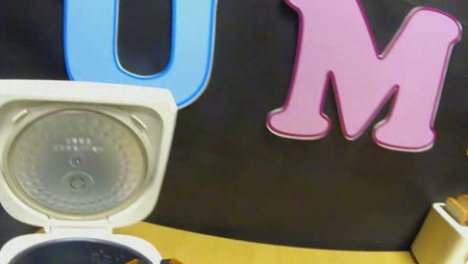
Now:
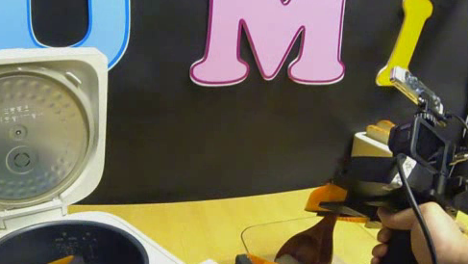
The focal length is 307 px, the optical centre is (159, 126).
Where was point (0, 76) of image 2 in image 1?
[66, 110]
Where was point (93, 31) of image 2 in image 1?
[174, 66]
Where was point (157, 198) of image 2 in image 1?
[216, 231]
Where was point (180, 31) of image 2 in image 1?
[262, 75]
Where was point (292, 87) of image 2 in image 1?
[374, 149]
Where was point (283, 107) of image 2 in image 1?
[361, 168]
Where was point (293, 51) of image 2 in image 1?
[382, 112]
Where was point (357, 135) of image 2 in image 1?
[435, 206]
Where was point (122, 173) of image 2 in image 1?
[185, 203]
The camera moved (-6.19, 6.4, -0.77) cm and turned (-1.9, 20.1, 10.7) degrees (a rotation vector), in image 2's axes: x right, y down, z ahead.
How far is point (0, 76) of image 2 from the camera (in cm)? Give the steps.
Same point in image 1: (66, 110)
Lens distortion: too large to triangulate
Estimated depth ≈ 31.6 cm
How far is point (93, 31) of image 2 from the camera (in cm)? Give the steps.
Same point in image 1: (174, 66)
Lens distortion: too large to triangulate
Estimated depth ≈ 51.9 cm
